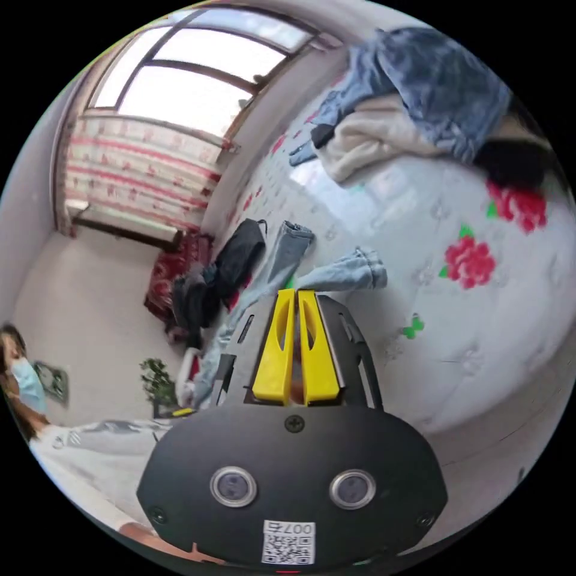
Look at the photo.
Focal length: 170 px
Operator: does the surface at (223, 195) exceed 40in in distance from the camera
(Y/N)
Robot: Y.
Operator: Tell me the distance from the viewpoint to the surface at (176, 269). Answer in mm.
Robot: 1993mm.
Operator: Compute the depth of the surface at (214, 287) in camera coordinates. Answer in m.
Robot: 1.184m.
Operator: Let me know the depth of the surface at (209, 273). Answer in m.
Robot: 1.223m.
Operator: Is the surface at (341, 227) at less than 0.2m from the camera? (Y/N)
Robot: N.
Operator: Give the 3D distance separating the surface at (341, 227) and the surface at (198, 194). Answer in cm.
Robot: 225.9cm.
